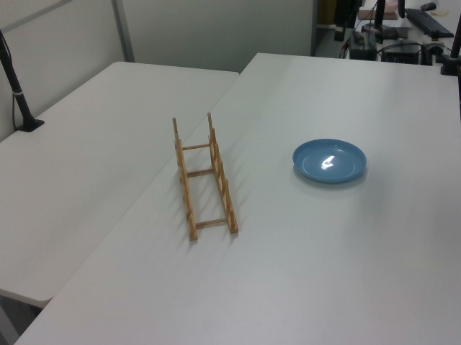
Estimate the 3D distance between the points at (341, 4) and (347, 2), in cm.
1.3
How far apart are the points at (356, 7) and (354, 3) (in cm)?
6.2
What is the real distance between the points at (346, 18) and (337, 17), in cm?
2.1
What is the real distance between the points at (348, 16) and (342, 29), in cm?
3.1
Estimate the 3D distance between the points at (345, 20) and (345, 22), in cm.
1.2
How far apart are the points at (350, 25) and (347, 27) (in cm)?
0.9
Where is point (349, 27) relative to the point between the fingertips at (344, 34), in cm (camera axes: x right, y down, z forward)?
2.0, -2.5, 2.9
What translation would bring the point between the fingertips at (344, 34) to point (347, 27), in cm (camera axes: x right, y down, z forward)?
1.5, -2.6, 3.1
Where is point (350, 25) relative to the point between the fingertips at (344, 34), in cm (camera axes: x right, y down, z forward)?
2.1, -2.9, 2.5
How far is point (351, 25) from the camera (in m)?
1.08
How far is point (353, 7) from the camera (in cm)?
98.8
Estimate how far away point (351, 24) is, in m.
1.08
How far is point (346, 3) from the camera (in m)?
0.95
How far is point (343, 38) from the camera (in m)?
1.02
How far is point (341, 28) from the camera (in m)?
1.00
